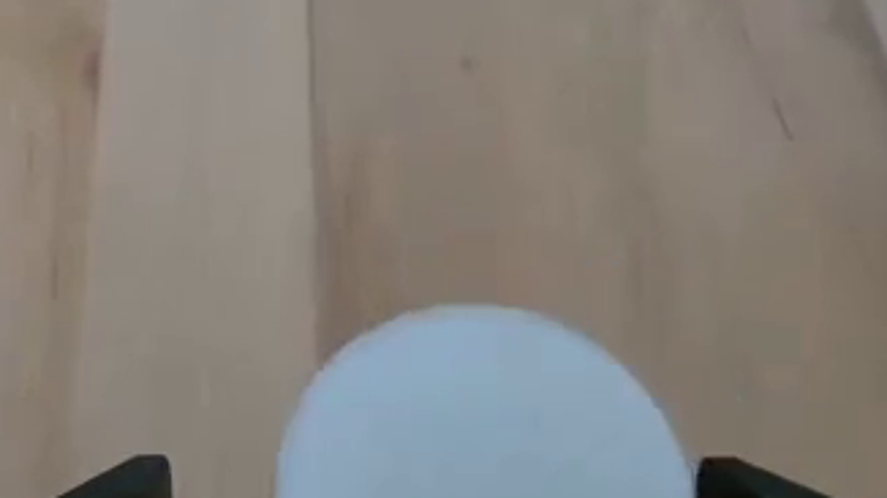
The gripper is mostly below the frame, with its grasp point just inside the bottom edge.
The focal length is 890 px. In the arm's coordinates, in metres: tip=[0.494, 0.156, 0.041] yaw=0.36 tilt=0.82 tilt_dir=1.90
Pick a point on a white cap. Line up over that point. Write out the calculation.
White cap: at (485, 480)
Spot straight below the gripper: (444, 487)
Offset right in the picture ≈ 0.002 m
Offset up in the picture ≈ -0.004 m
Picture right, in the arm's axes = (cos(yaw), sin(yaw)) = (cos(0.36), sin(0.36)) = (0.936, 0.352)
Picture up, in the arm's axes = (-sin(yaw), cos(yaw)) = (-0.352, 0.936)
Move = offset right · picture right + offset up · picture up = 0.002 · (0.936, 0.352) + (-0.004) · (-0.352, 0.936) = (0.003, -0.003) m
New position = tip + move = (0.494, 0.156) + (0.003, -0.003) = (0.497, 0.153) m
Distance to move = √(0.003² + (-0.003)²) = 0.004 m
Lined up before moving (within 0.02 m)? 0.004 < 0.02, so yes
